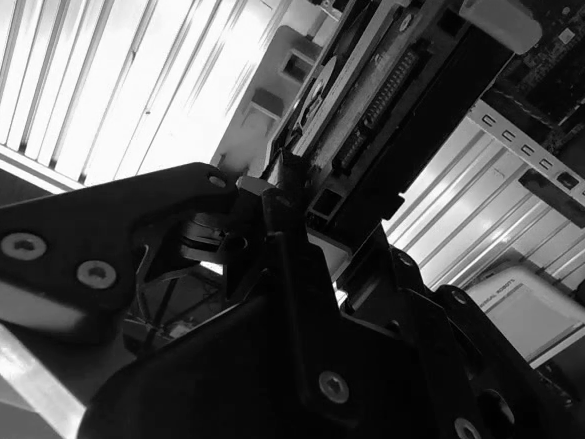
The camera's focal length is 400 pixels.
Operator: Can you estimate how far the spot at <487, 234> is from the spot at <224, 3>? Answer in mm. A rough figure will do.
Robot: 457 millimetres
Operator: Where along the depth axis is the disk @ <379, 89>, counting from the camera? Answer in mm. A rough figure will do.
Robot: 114 millimetres
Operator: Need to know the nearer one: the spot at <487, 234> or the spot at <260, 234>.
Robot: the spot at <260, 234>
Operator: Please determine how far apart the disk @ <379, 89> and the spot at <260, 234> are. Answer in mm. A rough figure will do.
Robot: 55 millimetres
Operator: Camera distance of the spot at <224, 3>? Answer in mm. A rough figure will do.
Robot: 417 millimetres
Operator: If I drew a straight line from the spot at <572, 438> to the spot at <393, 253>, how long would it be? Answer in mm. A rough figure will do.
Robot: 65 millimetres
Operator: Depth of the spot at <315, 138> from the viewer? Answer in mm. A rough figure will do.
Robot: 154 millimetres
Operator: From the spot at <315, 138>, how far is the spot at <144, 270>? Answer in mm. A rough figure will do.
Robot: 85 millimetres
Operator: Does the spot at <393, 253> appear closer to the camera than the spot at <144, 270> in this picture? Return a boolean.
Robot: false
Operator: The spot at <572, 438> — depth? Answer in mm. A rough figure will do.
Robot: 87 millimetres
